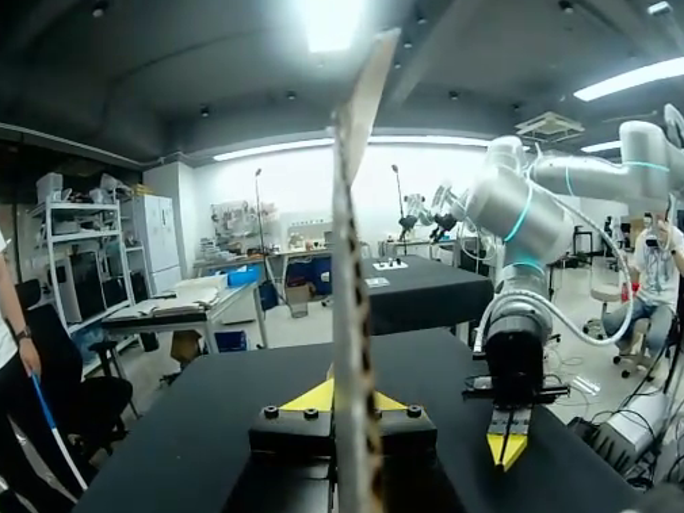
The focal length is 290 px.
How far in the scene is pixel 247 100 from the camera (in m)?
3.881

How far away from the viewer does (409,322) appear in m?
1.176

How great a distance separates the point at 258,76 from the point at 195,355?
11.569ft

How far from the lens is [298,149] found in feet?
15.425

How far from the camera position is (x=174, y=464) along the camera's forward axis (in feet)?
0.908

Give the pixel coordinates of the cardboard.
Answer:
[355, 259]

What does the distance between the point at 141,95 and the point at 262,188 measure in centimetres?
263.2

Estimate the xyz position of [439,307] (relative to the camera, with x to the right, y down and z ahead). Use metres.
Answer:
(0.429, 0.221, 1.187)

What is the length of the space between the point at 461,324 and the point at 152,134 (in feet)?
15.319

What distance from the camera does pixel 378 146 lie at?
471.3 centimetres

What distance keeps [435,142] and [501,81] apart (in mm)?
1733

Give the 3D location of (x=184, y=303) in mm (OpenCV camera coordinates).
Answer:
(-775, 220, 1242)

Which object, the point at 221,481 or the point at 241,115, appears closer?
the point at 221,481

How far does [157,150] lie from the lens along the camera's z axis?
3618mm

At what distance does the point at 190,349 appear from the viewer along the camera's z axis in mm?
1781

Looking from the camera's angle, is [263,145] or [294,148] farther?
[294,148]

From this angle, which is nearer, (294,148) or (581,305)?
(581,305)

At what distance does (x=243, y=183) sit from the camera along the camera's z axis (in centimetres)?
465.0
